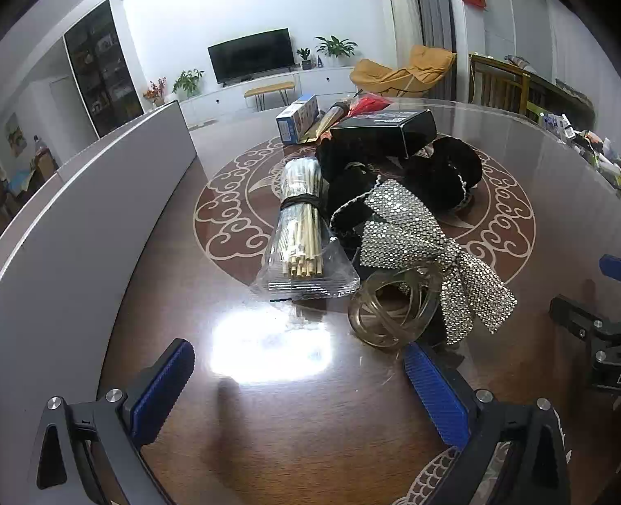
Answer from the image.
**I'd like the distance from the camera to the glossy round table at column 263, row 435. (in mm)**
101 mm

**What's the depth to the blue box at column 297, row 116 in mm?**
317 mm

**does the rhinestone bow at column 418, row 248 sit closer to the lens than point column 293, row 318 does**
Yes

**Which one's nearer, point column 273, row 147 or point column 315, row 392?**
Point column 315, row 392

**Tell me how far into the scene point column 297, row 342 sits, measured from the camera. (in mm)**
136 mm

